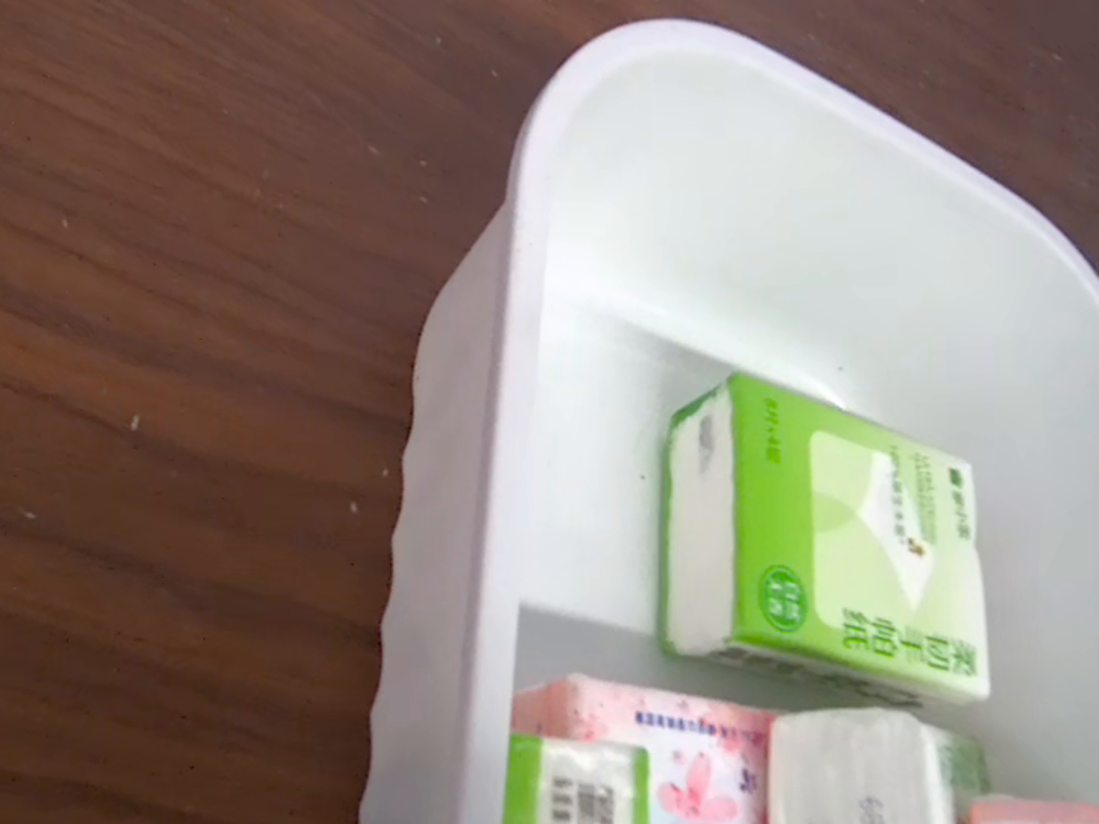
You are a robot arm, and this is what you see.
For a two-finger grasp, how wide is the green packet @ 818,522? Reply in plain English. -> The green packet @ 818,522: about 7.3 cm.
